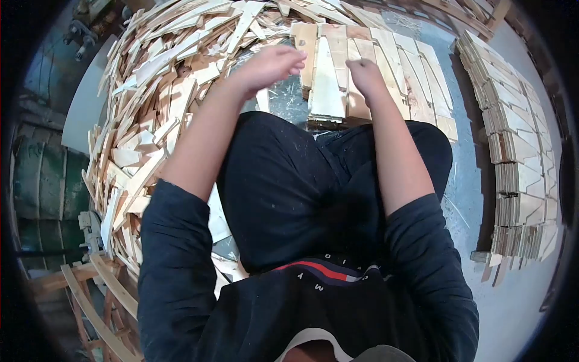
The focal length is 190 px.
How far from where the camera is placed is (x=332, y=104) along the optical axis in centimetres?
48.0

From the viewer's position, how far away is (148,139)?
0.479 m

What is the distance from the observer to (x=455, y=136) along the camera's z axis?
425 mm

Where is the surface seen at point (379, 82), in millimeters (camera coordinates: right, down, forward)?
(156, -178, 270)

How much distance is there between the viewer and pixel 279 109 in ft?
2.077

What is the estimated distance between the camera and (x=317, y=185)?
34.5 cm

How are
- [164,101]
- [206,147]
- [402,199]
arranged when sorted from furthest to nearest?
[164,101] > [402,199] > [206,147]

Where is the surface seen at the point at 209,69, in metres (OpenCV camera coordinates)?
(-0.328, -0.449, 0.589)

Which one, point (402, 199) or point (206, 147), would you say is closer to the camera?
point (206, 147)

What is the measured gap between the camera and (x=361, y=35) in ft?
1.616

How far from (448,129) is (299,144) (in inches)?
20.67

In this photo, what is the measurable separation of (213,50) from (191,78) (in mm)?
194

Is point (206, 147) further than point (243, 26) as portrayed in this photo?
No

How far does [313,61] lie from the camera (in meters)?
0.508

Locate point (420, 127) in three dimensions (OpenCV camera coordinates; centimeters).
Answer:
(24.0, -10.2, 27.6)

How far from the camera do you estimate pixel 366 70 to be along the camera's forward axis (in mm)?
279

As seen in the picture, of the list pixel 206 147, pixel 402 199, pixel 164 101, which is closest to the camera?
pixel 206 147

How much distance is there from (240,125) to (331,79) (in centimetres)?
37.1

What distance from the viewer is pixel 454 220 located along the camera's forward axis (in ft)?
1.568

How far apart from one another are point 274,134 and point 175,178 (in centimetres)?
16.3

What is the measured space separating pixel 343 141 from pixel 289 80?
1.289ft

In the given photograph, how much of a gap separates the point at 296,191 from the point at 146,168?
17.01 inches
